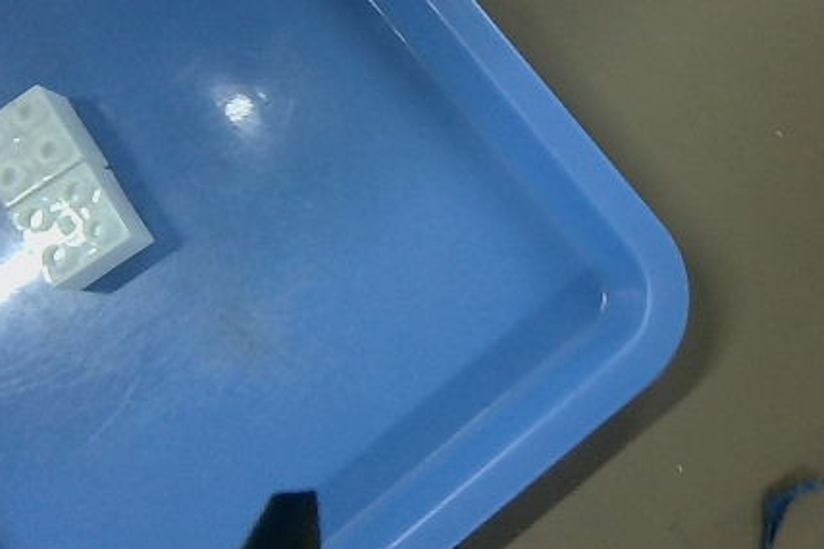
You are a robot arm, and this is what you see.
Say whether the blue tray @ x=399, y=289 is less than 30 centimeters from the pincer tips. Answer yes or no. Yes
